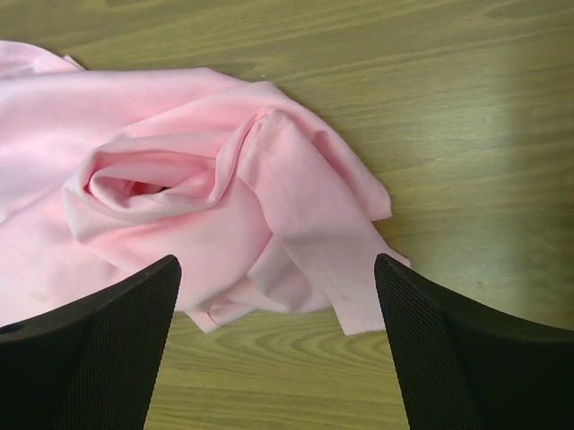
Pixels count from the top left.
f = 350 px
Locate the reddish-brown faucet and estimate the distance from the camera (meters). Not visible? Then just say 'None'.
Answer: None
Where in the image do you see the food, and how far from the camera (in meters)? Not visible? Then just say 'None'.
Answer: None
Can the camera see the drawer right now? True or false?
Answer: false
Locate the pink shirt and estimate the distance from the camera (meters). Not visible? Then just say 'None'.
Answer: (207, 198), 0.210 m
